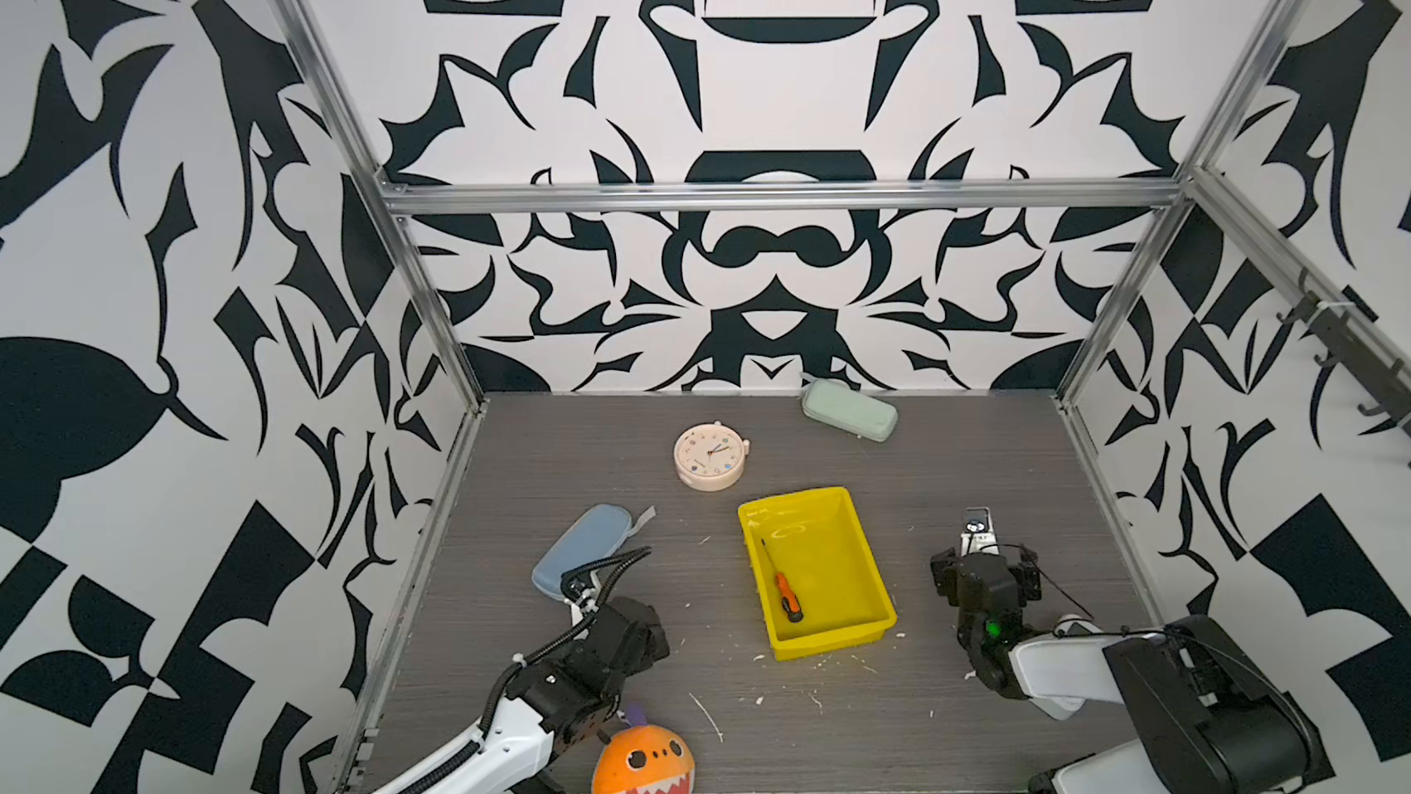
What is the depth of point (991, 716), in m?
0.847
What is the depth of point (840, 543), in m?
1.015
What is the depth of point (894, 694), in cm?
87.5
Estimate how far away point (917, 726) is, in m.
0.845
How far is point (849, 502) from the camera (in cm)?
98.5
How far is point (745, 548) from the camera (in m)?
0.951
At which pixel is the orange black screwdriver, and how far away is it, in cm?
(793, 609), 92.4 cm
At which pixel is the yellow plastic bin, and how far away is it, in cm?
(818, 541), 100.4 cm
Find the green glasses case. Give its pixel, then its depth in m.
(876, 419), 1.164 m
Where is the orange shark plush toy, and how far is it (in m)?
(642, 776), 0.722 m
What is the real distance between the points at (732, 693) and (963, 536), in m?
0.381
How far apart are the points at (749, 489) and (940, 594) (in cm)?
36.4
